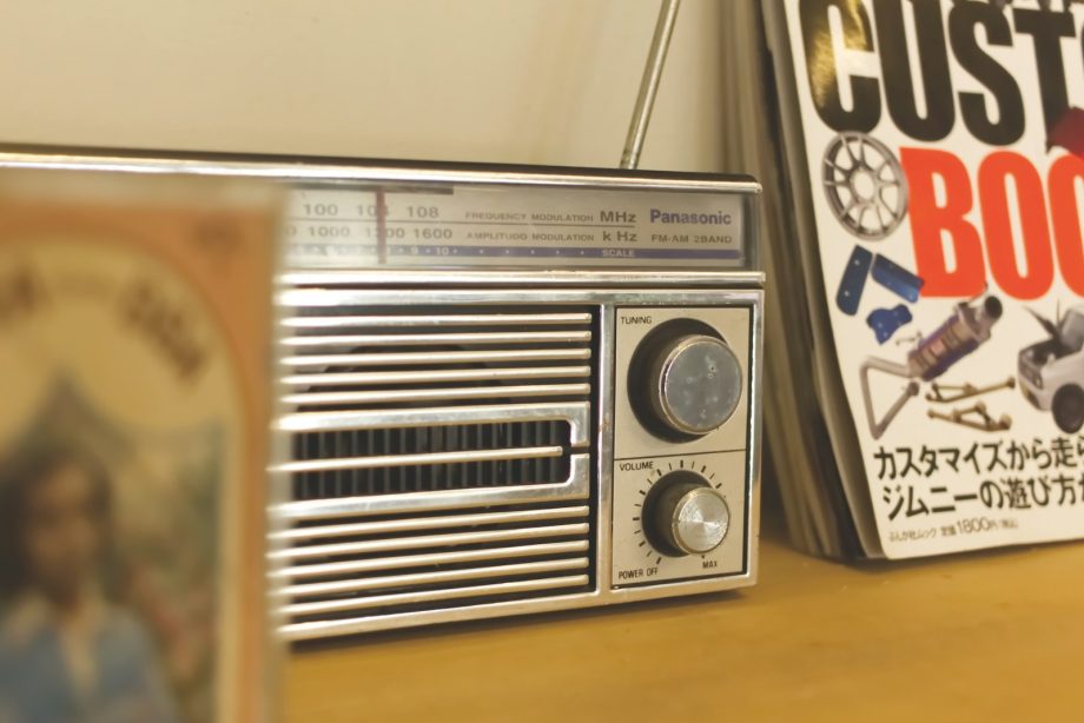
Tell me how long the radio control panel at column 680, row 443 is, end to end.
About 8.7 cm
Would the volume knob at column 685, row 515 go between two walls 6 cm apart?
Yes
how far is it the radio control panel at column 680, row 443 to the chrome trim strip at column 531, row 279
About 7.4 cm
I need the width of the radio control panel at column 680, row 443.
About 4.3 cm
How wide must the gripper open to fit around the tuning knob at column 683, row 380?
About 3.8 cm
